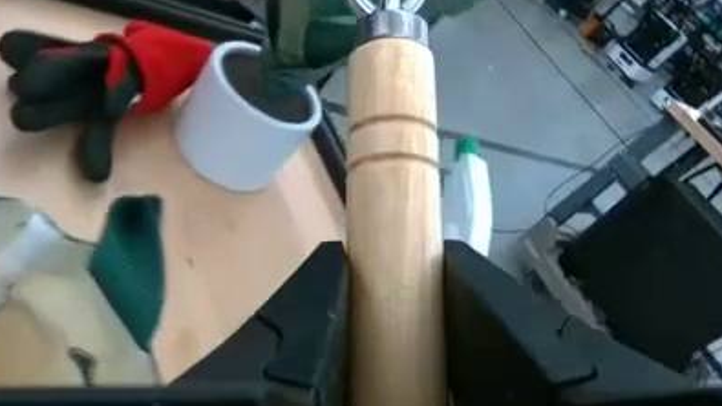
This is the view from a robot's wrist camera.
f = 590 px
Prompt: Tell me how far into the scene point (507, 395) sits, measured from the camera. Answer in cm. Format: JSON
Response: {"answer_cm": 7.2}

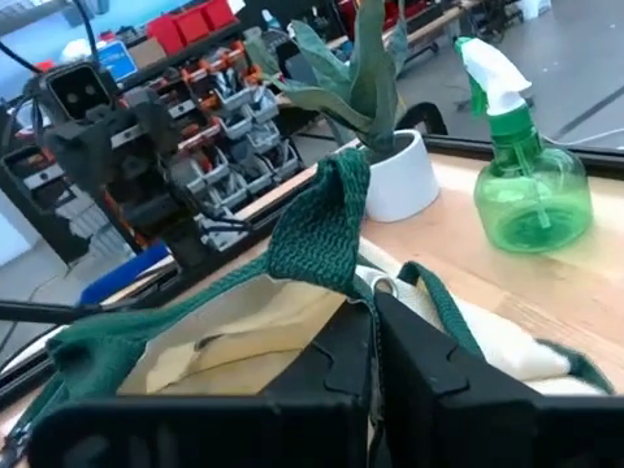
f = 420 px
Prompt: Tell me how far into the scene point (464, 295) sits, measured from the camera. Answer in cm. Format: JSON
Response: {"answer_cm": 33.8}

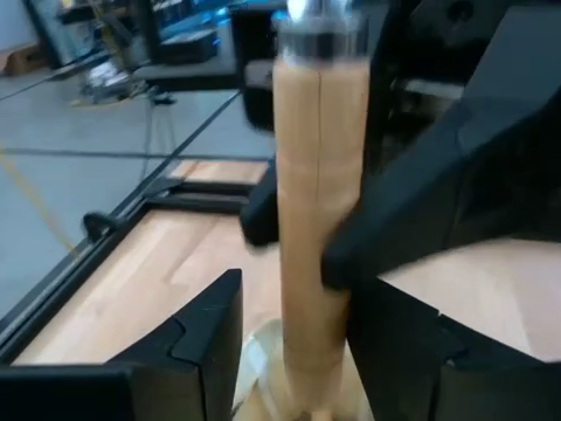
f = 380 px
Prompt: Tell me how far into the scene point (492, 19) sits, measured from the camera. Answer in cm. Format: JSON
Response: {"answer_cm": 11.3}

